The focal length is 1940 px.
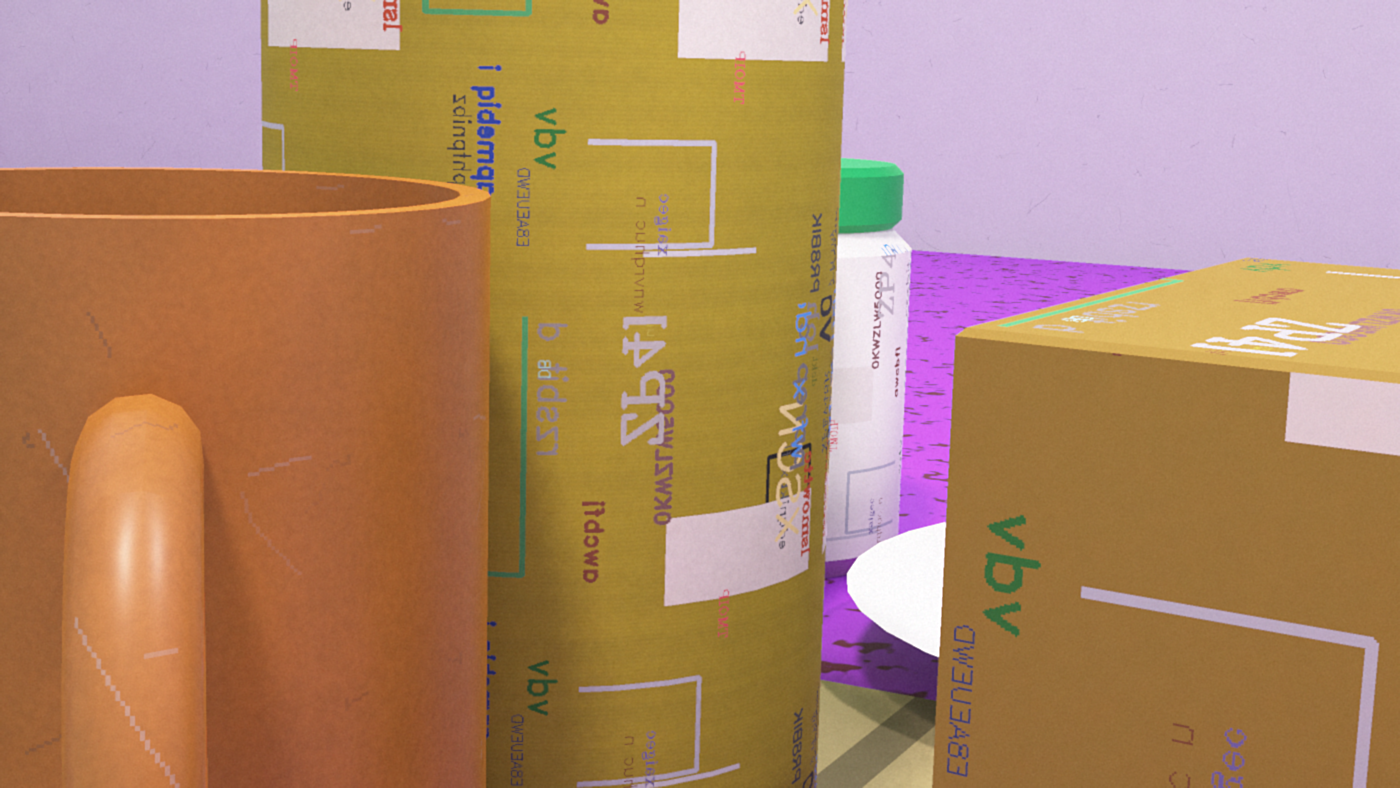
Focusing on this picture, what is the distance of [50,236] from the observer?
16.0 cm

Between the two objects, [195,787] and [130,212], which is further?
[130,212]

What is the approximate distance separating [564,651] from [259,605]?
0.066 m

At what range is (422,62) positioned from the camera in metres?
0.221

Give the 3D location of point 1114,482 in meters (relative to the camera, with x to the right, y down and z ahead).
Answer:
(0.037, 0.008, 0.173)

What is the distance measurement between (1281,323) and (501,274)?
87 millimetres

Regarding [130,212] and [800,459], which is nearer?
[130,212]

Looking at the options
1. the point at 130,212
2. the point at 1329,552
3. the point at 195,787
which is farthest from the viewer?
the point at 130,212

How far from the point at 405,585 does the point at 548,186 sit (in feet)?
0.193

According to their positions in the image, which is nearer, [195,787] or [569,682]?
[195,787]

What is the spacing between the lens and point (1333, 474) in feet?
0.534

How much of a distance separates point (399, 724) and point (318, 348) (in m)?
0.038

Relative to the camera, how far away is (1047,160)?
121.5 centimetres

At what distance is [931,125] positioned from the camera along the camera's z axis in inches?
49.07

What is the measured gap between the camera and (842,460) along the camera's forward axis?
0.451m

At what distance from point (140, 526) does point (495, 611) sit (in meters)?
0.094

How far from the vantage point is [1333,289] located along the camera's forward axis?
0.219 m

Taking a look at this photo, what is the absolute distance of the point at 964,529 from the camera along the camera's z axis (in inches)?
7.16

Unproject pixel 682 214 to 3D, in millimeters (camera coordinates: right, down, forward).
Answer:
(-2, -21, 226)

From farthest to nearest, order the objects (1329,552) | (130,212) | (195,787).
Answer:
(130,212), (1329,552), (195,787)

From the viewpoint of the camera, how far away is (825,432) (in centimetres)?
25.5

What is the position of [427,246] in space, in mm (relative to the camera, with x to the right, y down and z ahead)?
(-25, -14, 178)
